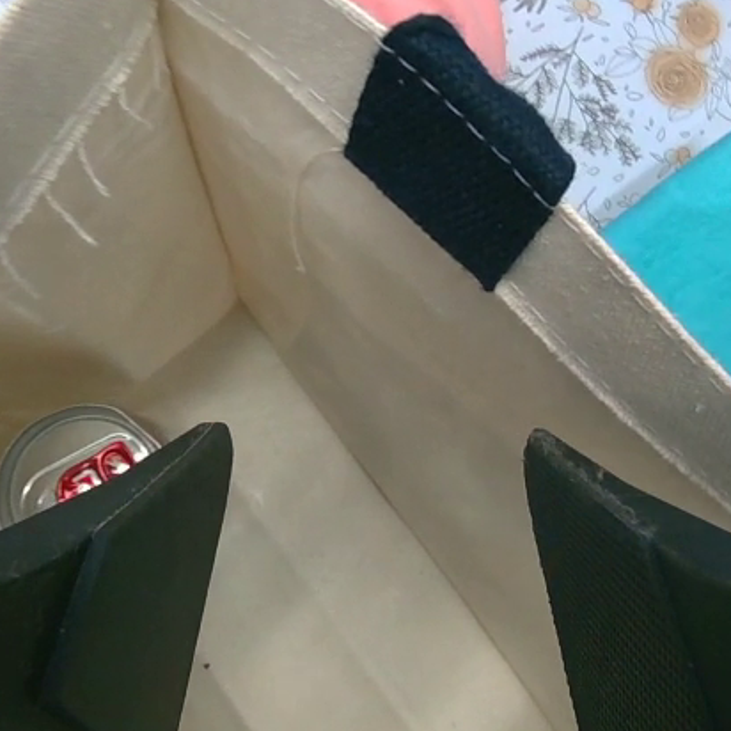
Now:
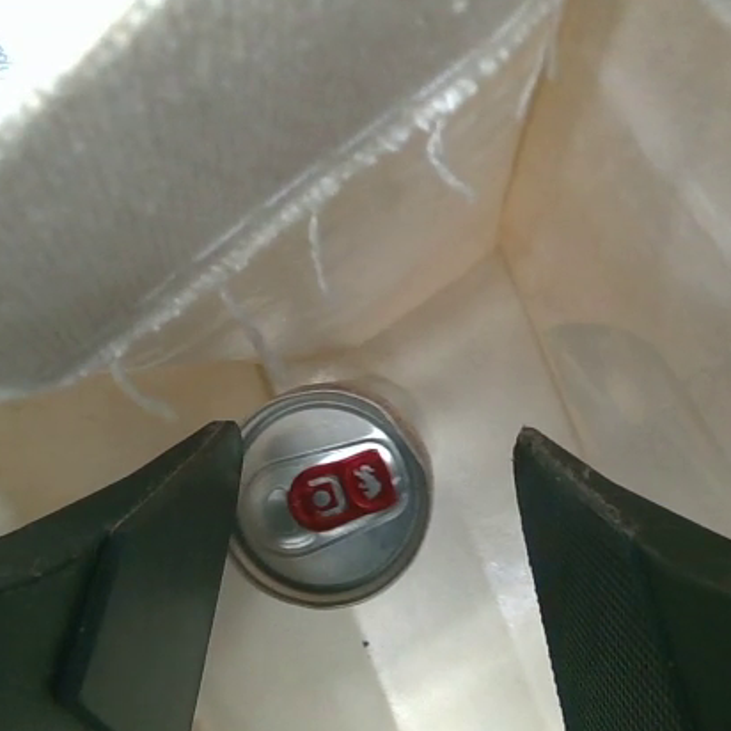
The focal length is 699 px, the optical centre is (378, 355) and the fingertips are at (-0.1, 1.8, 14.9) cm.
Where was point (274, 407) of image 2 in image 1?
[49, 419]
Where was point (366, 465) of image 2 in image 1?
[116, 456]
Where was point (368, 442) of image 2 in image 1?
[115, 438]
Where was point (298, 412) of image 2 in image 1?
[70, 424]
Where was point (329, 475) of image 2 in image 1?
[87, 469]
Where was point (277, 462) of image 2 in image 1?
[49, 467]
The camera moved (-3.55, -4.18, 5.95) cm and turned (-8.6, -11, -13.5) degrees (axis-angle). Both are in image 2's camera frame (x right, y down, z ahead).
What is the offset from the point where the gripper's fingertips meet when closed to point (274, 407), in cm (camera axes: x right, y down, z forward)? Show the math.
Same point in image 1: (49, 419)
Lens distortion: small
Corrected for the turn = (49, 419) rotated by (8.6, 11, 13.5) degrees = (206, 255)
Disparity in y = 255 - 407 = -152 px
Pixels from centre = 255 - 355 = -100 px
Depth = (focal length · move down - pixels from centre · move ahead) / disparity = (699 · (-4.18) - (-100) · 5.95) / (-152) = (-2921.82 - (-595)) / (-152) = -2326.82 / (-152) = 15.3 cm
Right of the camera = (x - centre x) · depth / focal length = (274 - 378) · 15.3 / 699 = -2.3 cm
Down from the camera = (y - centre y) · depth / focal length = (407 - 355) · 15.3 / 699 = 1.1 cm
Offset = (right, down, depth) - fingertips = (-2.3, 1.1, 15.3) - (-0.1, 1.8, 14.9) = (-2.2, -0.7, 0.4) cm
Is that point where the fingertips would close? maybe
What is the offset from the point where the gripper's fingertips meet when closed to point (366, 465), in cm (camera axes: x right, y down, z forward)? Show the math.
Same point in image 1: (116, 456)
Lens distortion: small
Corrected for the turn = (116, 456) rotated by (8.6, 11, 13.5) degrees = (257, 304)
Disparity in y = 304 - 465 = -161 px
Pixels from centre = 304 - 355 = -51 px
Depth = (focal length · move down - pixels from centre · move ahead) / disparity = (699 · (-4.18) - (-51) · 5.95) / (-161) = (-2921.82 - (-303.45)) / (-161) = -2618.37 / (-161) = 16.3 cm
Right of the camera = (x - centre x) · depth / focal length = (366 - 378) · 16.3 / 699 = -0.3 cm
Down from the camera = (y - centre y) · depth / focal length = (465 - 355) · 16.3 / 699 = 2.6 cm
Offset = (right, down, depth) - fingertips = (-0.3, 2.6, 16.3) - (-0.1, 1.8, 14.9) = (-0.2, 0.8, 1.4) cm
Is that point where the fingertips would close? maybe
